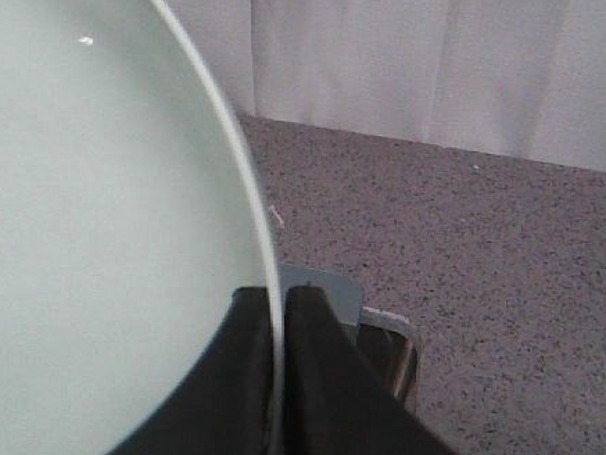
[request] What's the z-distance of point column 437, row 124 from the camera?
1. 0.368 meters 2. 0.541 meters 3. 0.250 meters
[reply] 2.
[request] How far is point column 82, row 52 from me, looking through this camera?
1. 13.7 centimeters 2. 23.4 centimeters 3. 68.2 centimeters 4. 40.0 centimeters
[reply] 1.
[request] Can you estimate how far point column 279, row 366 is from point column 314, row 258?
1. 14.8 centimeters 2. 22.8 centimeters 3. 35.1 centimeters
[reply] 3.
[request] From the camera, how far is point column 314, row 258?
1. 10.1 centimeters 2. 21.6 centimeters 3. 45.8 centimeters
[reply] 3.
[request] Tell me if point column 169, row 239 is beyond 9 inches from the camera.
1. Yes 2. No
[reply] 2.
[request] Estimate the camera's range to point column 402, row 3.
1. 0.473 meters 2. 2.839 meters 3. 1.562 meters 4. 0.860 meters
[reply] 1.
